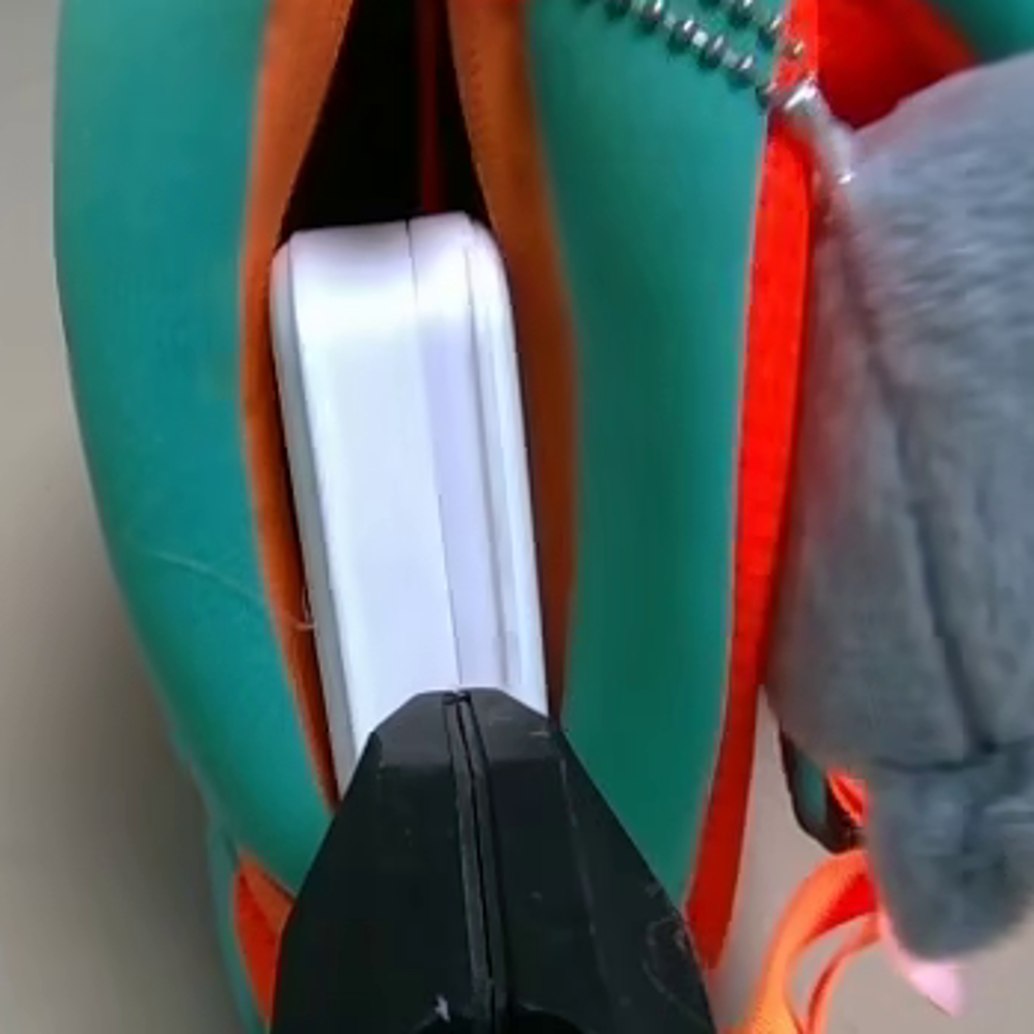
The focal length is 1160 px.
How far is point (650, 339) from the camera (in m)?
0.13
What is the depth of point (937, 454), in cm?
12.3
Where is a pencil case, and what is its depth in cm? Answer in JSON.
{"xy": [407, 463], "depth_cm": 14.1}
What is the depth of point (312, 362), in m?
0.14
